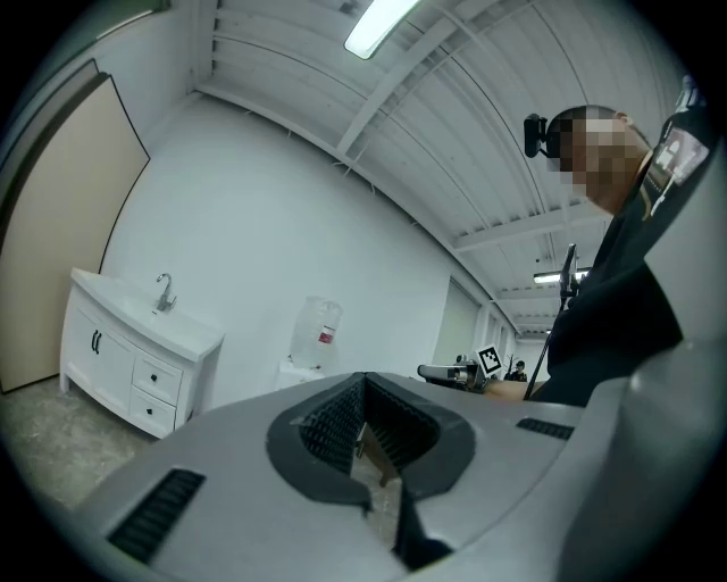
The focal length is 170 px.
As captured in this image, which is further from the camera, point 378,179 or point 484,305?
point 484,305

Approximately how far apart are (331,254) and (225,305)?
977mm

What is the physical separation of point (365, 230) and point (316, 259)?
637 millimetres

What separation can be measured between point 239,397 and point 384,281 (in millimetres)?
1716

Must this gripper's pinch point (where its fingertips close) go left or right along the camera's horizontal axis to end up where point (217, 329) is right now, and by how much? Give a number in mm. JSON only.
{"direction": "left", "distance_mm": 1078}

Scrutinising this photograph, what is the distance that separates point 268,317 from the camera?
4.108 feet

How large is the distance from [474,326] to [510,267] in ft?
4.636

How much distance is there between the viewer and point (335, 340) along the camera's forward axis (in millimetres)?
1515

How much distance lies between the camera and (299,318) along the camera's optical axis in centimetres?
108.6

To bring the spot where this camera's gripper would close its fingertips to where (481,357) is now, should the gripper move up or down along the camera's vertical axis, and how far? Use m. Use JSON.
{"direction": "down", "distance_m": 0.107}

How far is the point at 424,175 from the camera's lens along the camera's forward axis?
162.5 centimetres

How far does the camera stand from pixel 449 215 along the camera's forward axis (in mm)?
2001

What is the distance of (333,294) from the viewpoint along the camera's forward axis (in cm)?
153.8

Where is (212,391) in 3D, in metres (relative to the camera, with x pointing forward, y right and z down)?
(0.965, -1.139, 0.773)

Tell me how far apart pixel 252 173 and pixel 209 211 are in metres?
0.517

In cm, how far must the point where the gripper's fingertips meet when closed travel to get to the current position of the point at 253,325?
138.2

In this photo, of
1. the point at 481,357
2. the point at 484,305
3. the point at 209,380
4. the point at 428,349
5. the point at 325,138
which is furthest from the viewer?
the point at 484,305

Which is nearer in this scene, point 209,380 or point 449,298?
point 209,380

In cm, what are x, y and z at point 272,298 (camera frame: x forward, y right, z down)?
(127.7, -70.9, 5.9)

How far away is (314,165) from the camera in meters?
1.524

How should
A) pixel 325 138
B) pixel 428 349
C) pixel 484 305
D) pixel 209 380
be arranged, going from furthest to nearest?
pixel 484 305
pixel 428 349
pixel 325 138
pixel 209 380

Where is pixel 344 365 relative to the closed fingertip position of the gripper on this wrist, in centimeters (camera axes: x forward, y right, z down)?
(142.5, -16.7, 64.4)

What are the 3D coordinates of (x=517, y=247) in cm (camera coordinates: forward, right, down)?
(191.8, 219.7, -61.8)

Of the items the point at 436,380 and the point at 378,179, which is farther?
the point at 378,179

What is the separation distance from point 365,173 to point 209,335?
6.540 ft

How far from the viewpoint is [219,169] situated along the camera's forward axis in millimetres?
1068

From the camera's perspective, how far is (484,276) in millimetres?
2791
